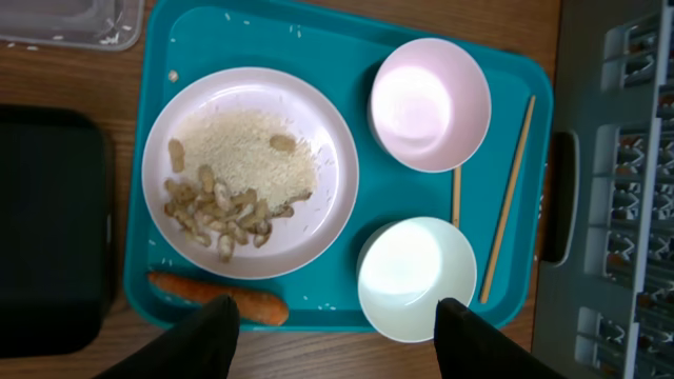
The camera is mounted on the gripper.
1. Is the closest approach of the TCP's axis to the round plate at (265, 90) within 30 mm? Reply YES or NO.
NO.
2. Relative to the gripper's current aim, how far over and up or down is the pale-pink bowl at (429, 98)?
Right: 94 mm; up: 3 mm.
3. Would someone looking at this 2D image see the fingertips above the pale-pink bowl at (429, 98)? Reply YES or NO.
NO.
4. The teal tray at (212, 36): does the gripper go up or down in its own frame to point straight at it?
Up.
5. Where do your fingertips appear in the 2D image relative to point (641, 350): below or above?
Above.
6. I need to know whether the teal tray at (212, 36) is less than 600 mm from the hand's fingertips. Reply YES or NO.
YES.
